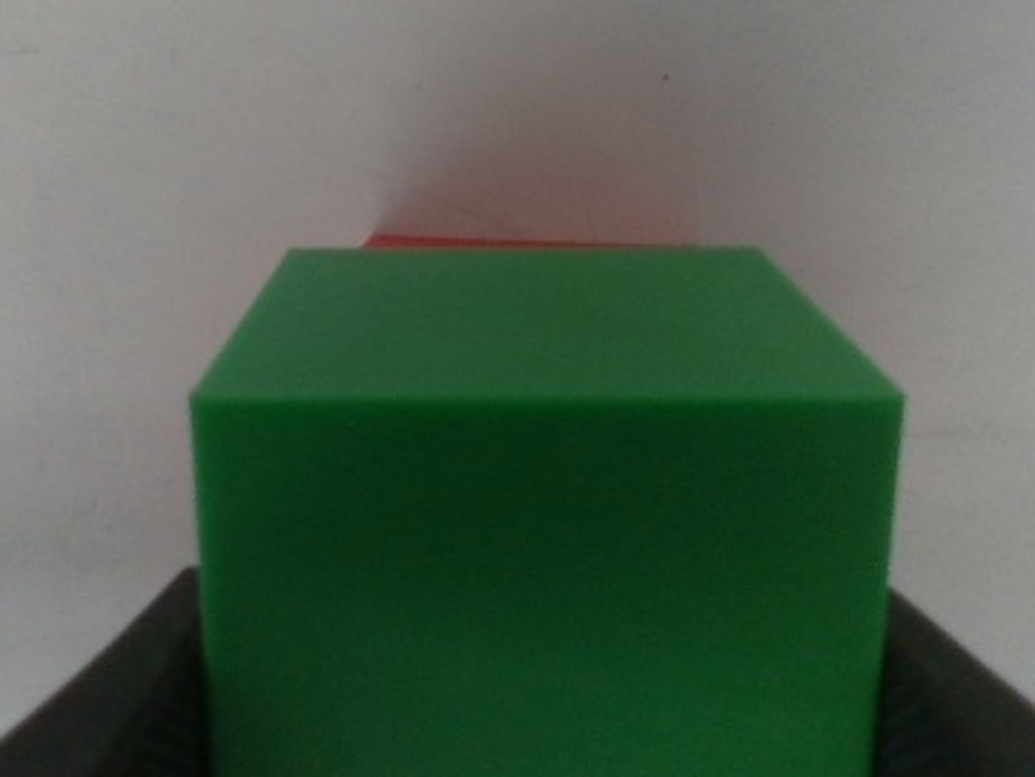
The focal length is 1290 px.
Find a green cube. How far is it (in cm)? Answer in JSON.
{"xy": [543, 560], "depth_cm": 10.0}
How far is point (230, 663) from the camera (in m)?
0.10
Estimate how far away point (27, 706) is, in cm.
21.1
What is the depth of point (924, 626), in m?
0.11
